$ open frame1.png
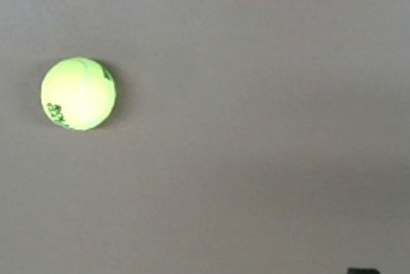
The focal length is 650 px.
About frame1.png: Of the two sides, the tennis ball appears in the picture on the left.
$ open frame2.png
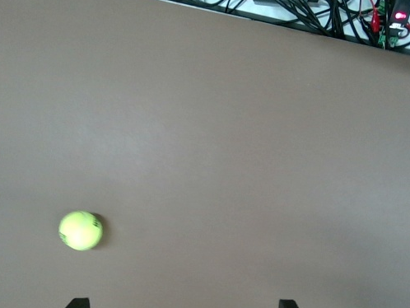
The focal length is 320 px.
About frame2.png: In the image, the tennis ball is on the left.
